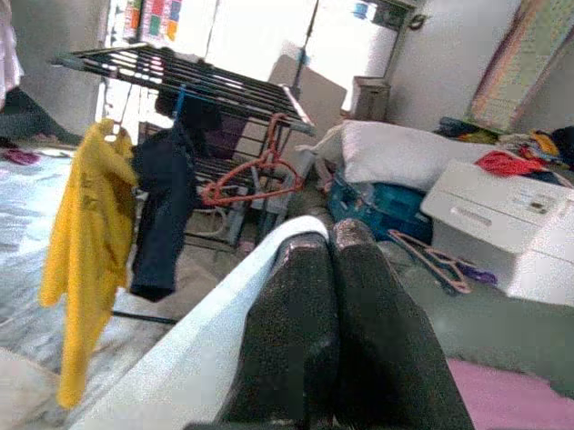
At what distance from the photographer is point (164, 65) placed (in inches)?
41.31

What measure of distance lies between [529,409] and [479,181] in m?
0.571

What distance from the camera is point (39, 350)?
99.2 cm

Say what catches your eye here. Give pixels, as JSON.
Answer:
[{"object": "red hanger", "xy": [252, 178]}, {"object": "pink hanger", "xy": [434, 261]}, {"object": "drying rack", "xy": [180, 74]}]

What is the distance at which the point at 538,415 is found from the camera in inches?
28.61

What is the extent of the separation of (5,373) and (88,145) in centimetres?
65.8

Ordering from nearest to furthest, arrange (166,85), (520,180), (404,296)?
(404,296), (166,85), (520,180)

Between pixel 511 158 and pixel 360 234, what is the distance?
111.6cm

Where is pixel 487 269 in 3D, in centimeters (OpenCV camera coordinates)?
(54.4, 14.8, 98.5)

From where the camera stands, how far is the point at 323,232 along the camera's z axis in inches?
3.72

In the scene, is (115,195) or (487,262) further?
(487,262)

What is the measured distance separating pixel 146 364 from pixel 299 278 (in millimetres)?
45

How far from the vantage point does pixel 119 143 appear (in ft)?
2.421

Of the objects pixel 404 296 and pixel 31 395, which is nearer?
pixel 404 296

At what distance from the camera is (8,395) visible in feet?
2.851

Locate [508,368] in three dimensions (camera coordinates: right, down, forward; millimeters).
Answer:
(504, 350, 828)

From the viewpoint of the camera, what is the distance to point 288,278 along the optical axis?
0.068m

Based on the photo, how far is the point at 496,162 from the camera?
1.021 m
